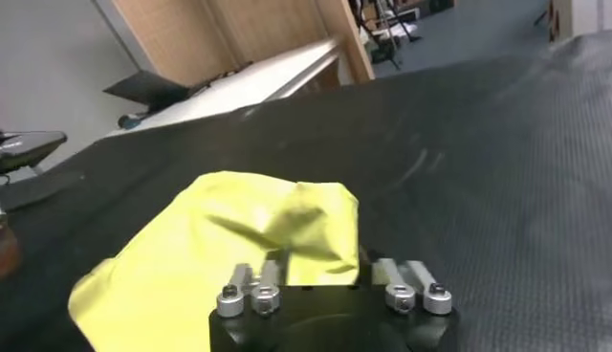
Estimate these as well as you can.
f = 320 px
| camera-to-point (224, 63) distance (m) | 2.1 |
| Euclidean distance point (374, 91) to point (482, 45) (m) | 2.8 |
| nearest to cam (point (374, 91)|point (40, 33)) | point (374, 91) |
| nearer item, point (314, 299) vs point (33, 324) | point (314, 299) |
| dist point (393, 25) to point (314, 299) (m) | 4.5 |
